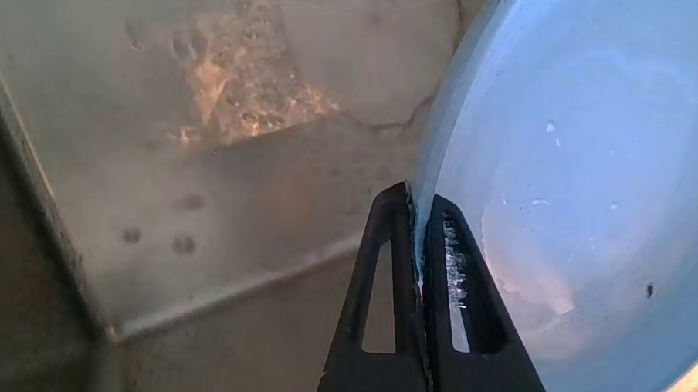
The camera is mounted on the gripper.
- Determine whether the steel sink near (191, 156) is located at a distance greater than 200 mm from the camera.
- Yes
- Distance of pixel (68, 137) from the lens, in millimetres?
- That's 327 mm.
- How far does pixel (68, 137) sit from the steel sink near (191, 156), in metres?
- That's roughly 0.078 m.
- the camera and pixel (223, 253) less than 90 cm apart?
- Yes
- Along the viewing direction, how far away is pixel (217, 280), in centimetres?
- About 39.6 cm.
